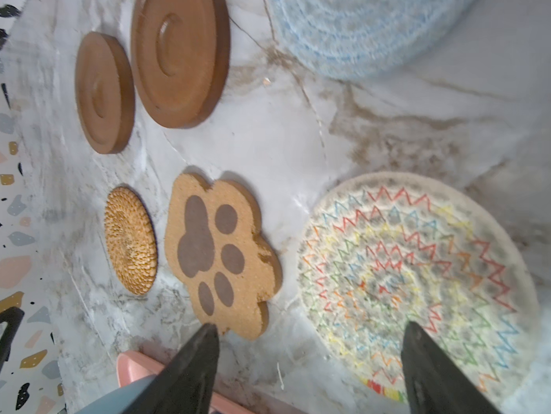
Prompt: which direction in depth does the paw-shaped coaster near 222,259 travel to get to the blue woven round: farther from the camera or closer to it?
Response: closer

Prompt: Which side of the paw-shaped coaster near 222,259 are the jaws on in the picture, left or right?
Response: right

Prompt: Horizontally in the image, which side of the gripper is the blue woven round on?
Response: right

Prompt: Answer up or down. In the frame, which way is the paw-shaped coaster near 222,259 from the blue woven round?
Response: down

